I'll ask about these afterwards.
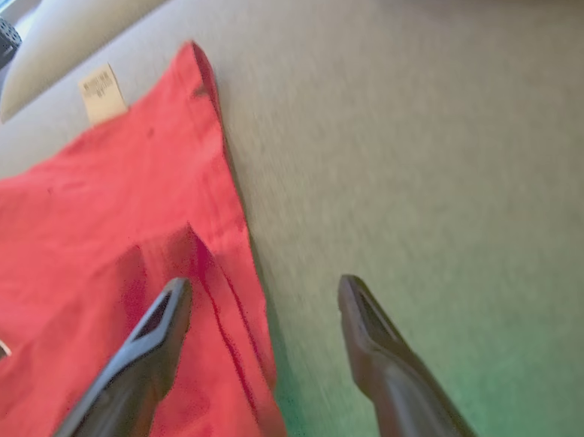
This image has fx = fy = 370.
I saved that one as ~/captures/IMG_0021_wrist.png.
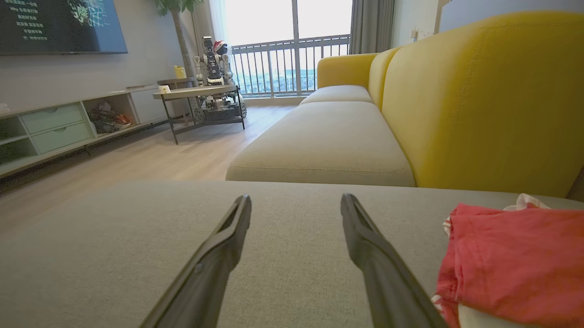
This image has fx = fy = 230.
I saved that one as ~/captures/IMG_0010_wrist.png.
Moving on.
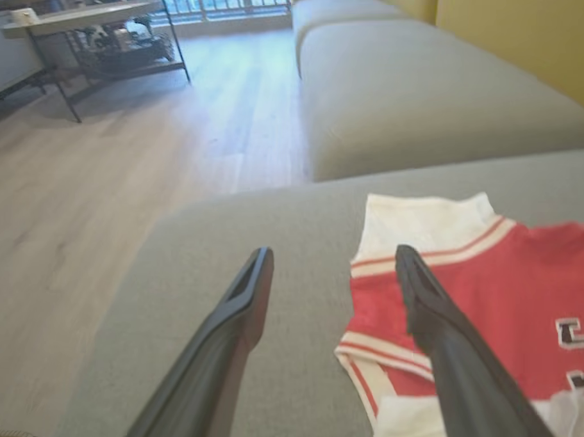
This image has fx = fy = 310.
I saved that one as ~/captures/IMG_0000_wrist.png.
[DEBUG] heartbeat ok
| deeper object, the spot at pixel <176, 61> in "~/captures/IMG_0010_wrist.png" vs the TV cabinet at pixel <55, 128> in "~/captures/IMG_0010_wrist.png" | The spot at pixel <176, 61> in "~/captures/IMG_0010_wrist.png". |
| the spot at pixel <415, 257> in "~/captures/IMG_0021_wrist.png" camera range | 133 mm. |
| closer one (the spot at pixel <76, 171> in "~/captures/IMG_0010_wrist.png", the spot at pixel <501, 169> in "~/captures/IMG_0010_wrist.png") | The spot at pixel <501, 169> in "~/captures/IMG_0010_wrist.png". |
